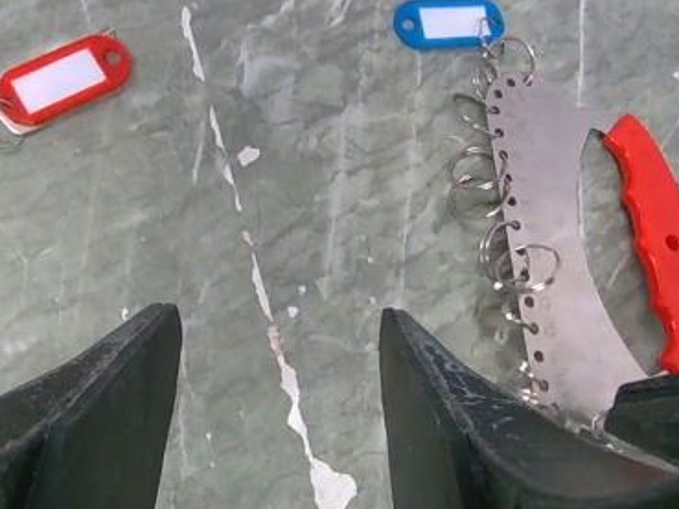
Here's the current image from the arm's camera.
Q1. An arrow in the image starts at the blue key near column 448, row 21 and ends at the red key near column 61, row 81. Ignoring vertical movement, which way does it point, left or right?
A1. left

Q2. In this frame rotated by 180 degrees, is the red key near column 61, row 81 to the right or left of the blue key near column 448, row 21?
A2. right

